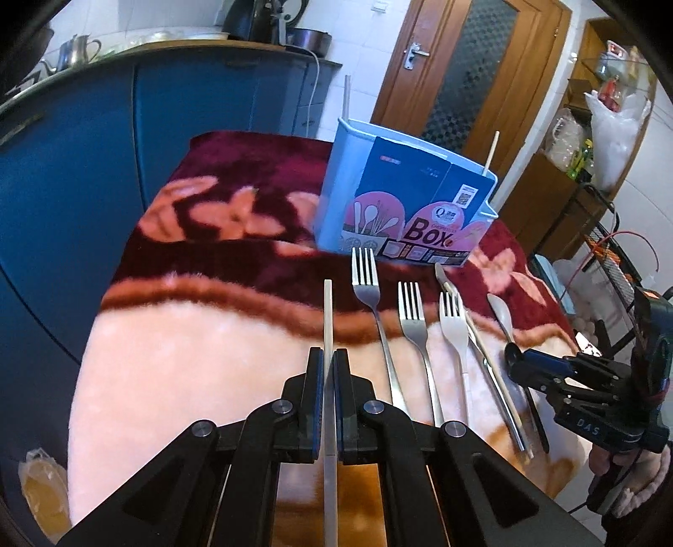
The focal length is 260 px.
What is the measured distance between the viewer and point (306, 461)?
0.212ft

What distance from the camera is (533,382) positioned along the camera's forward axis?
159 millimetres

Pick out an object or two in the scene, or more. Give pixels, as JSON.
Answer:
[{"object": "wooden door", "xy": [462, 71]}, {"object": "pale chopstick", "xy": [327, 311]}]

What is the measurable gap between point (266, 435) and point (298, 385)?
0.096 feet

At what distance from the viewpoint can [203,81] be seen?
0.440 m

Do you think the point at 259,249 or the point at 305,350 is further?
the point at 259,249

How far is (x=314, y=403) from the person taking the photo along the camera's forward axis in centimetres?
8.0

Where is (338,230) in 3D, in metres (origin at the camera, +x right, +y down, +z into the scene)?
(0.007, -0.051, 0.229)

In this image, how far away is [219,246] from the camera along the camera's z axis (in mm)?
214

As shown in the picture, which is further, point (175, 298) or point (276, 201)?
point (276, 201)

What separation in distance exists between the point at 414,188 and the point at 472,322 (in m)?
0.134

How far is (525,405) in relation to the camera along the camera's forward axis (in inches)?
6.87

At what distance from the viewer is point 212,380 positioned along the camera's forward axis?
0.141 meters

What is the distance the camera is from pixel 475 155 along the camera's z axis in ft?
3.932

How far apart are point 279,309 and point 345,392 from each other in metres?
0.110

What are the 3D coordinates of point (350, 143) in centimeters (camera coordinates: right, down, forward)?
(1.5, -10.8, 17.3)

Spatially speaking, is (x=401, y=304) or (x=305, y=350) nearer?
(x=305, y=350)

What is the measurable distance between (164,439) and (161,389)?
33 millimetres
